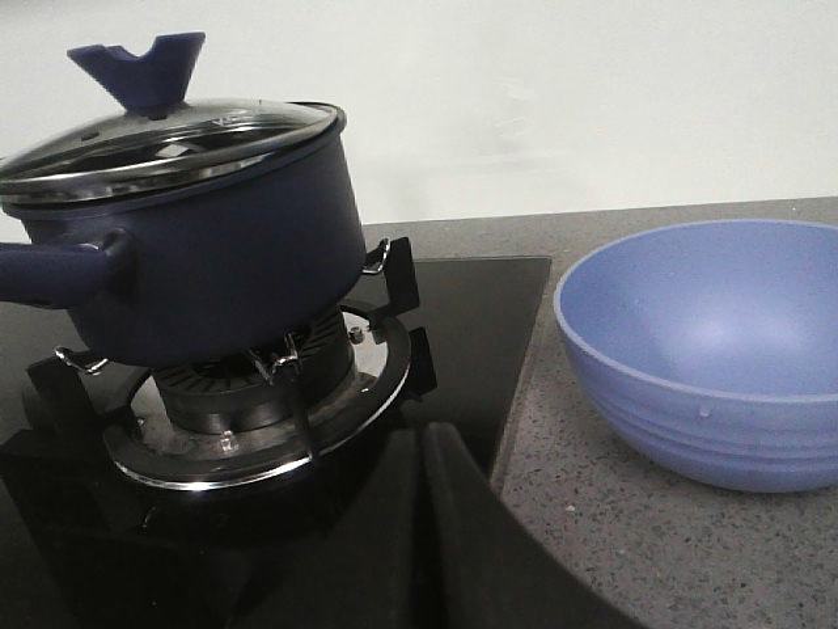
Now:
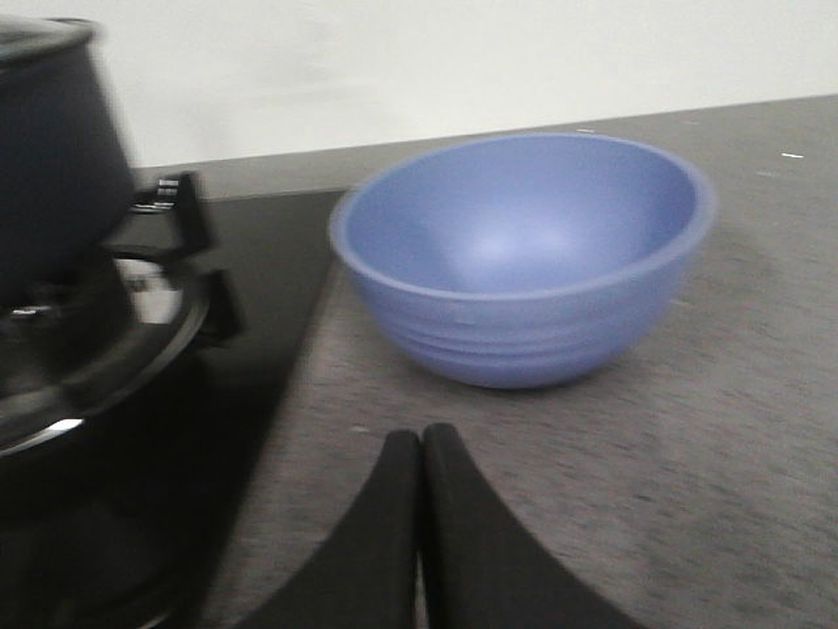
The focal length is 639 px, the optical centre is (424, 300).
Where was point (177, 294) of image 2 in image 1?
[384, 347]
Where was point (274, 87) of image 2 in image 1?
[473, 156]
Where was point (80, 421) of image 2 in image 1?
[307, 459]
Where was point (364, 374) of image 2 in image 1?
[571, 450]
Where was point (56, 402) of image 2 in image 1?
[290, 440]
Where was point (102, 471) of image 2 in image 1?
[330, 512]
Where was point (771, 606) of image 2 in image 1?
out of view
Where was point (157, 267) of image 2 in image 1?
[367, 321]
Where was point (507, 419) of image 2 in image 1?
[735, 523]
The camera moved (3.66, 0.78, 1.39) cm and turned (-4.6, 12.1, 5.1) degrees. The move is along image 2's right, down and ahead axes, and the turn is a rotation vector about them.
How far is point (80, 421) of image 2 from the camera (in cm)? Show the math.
In image 1: (307, 459)
Lens distortion: small
Without the rotation = (307, 459) rotated by (4.6, -12.1, -5.1) degrees = (177, 430)
Disparity in x = 177 - 80 = 97 px
Pixels from centre = 177 - 424 = -247 px
Depth = (focal length * move right - pixels from centre * move ahead) / disparity = (639 * 3.66 - (-247) * 1.39) / 97 = (2338.74 - (-343.33)) / 97 = 2682.07 / 97 = 27.7 cm
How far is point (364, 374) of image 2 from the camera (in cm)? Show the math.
In image 1: (571, 450)
Lens distortion: small
Without the rotation = (571, 450) rotated by (4.6, -12.1, -5.1) degrees = (442, 386)
Disparity in x = 442 - 364 = 78 px
Pixels from centre = 442 - 424 = 18 px
Depth = (focal length * move right - pixels from centre * move ahead) / disparity = (639 * 3.66 - 18 * 1.39) / 78 = (2338.74 - 25.02) / 78 = 2313.72 / 78 = 29.7 cm
